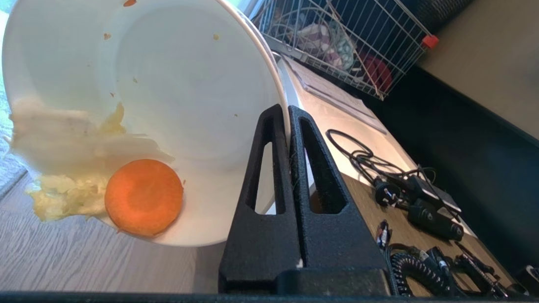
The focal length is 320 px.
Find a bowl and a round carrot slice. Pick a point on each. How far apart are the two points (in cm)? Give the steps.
Bowl: pixel (124, 35), depth ≈ 15.1 cm
Round carrot slice: pixel (143, 191), depth ≈ 16.2 cm
Offset across the image ≈ 7.7 cm
Depth offset = 16.2 - 15.1 = 1.1 cm
Straight-line distance = sqrt(offset across the image^2 + depth offset^2) = sqrt(7.7^2 + 1.1^2) = 7.8 cm
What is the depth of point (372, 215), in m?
0.410
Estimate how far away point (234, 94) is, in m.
0.161
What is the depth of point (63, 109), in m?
0.151
